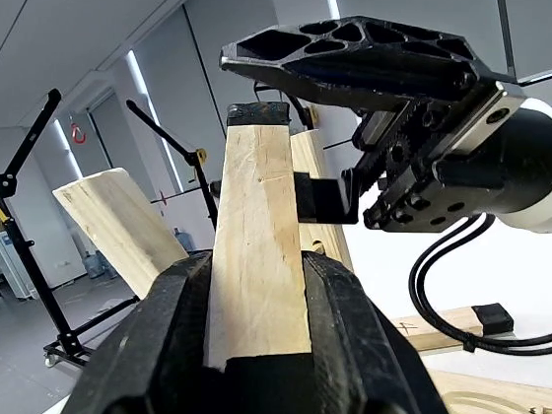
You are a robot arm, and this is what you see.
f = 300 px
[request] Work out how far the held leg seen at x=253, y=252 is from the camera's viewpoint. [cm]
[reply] About 9.2cm.
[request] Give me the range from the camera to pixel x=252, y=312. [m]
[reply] Pixel x=252, y=312 sits about 0.079m away.
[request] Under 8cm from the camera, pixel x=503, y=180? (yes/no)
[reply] no
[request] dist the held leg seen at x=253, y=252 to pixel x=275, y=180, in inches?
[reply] approx 1.2in
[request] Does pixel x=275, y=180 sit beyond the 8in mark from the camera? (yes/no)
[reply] no
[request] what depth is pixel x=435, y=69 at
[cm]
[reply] I'd say 11.0cm.
